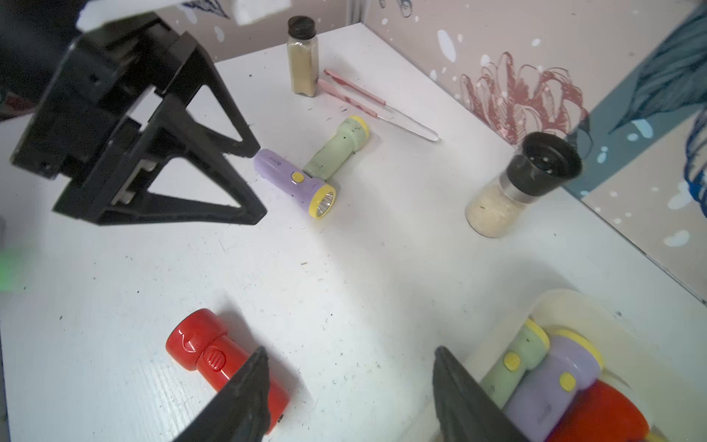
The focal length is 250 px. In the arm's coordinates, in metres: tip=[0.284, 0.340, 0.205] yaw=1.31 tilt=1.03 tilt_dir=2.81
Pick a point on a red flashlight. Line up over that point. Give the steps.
Red flashlight: at (200, 346)
Spot straight below the gripper: (330, 375)
Offset right in the image ≈ -0.121 m
Offset up in the image ≈ 0.018 m
Image right, in the arm's axes = (cos(yaw), sin(yaw)) = (cos(1.31), sin(1.31)) = (0.258, 0.966)
Image up, in the arm's axes = (-sin(yaw), cos(yaw)) = (-0.966, 0.258)
Move = offset right × image right + offset up × image up = -0.121 × (0.258, 0.966) + 0.018 × (-0.966, 0.258) = (-0.049, -0.112) m
New position = tip + move = (0.284, 0.340) + (-0.049, -0.112) = (0.235, 0.228) m
Length of the move = √((-0.049)² + (-0.112)²) = 0.122 m
Lined up before moving (within 0.02 m)? 0.122 ≥ 0.02, so no
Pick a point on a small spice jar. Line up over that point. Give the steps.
Small spice jar: at (546, 164)
Spot straight below the gripper: (330, 375)
Offset right in the image ≈ 0.210 m
Offset up in the image ≈ 0.175 m
Image right, in the arm's axes = (cos(yaw), sin(yaw)) = (cos(1.31), sin(1.31)) = (0.258, 0.966)
Image up, in the arm's axes = (-sin(yaw), cos(yaw)) = (-0.966, 0.258)
Move = offset right × image right + offset up × image up = 0.210 × (0.258, 0.966) + 0.175 × (-0.966, 0.258) = (-0.115, 0.248) m
New position = tip + move = (0.284, 0.340) + (-0.115, 0.248) = (0.169, 0.588) m
Length of the move = √((-0.115)² + 0.248²) = 0.273 m
Lined up before moving (within 0.02 m)? 0.273 ≥ 0.02, so no
